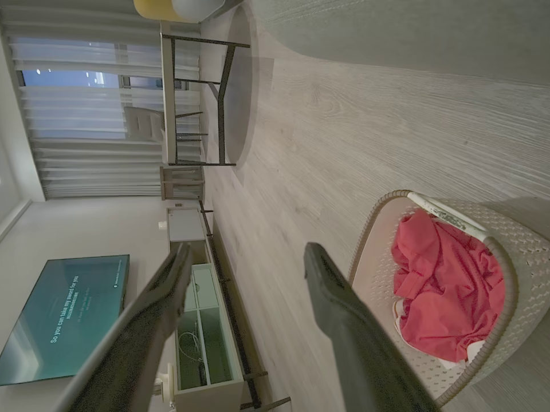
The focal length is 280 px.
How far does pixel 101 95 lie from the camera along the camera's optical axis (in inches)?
135.08

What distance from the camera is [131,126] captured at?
10.923 feet

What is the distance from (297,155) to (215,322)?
4.614ft

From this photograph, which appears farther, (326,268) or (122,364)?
(326,268)

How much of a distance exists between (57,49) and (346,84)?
13.056 feet

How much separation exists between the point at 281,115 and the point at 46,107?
3758 mm

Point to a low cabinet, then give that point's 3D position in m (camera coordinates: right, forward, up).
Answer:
(201, 320), at (-0.494, 1.870, -0.774)

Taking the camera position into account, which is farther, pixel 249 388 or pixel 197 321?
pixel 197 321

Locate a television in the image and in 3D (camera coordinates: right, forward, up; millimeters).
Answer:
[63,318], at (-1645, 2032, -882)

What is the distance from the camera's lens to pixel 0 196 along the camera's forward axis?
3148 millimetres

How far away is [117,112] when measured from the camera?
355.2cm

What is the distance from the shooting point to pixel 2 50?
111.13 inches

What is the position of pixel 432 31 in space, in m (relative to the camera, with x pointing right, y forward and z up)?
(0.108, 0.204, 0.121)

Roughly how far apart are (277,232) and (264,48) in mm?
840

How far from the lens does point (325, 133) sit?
2.789ft

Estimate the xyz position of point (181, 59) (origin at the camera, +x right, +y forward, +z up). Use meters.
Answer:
(-1.127, 3.283, 1.767)

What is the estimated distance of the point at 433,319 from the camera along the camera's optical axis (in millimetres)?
460

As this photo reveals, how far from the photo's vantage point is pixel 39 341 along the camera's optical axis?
6.041ft

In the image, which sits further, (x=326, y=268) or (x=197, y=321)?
(x=197, y=321)

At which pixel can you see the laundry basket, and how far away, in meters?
[533, 257], 0.316 meters
